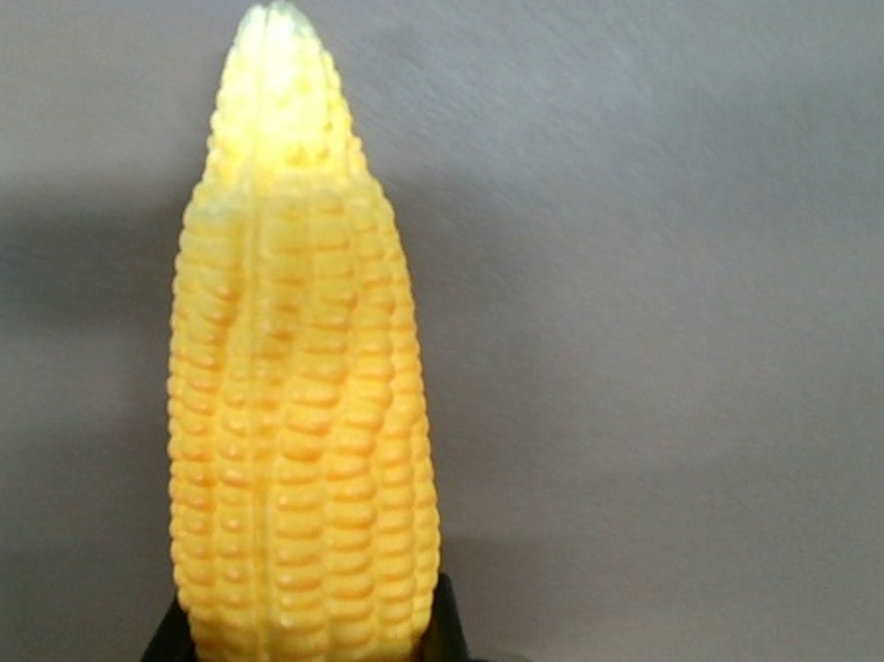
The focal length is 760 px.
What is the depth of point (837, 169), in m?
0.15
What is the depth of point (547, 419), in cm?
16.1
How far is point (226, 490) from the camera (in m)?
0.12
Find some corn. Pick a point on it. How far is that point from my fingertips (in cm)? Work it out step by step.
Where the fingertips would meet: at (318, 609), depth ≈ 16.4 cm
Corn: at (305, 505), depth ≈ 11.4 cm
Ahead = object depth - fingertip depth = 11.4 - 16.4 = -5.0 cm
Right of the fingertips ≈ 0.1 cm
Down from the fingertips ≈ -3.4 cm
Straight-line distance = √(ahead² + right² + down²) = √((-5.0)² + 0.1² + (-3.4)²) = 6.0 cm
